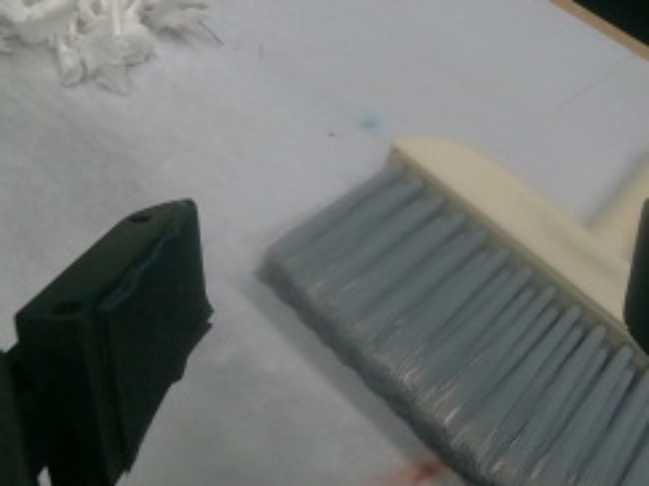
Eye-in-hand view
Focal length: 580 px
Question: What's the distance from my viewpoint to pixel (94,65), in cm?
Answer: 22.6

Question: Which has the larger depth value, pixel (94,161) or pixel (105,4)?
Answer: pixel (105,4)

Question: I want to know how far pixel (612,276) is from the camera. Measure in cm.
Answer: 18.8

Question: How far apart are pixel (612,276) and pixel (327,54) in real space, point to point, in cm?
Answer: 16.9

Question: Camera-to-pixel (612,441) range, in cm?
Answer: 15.4

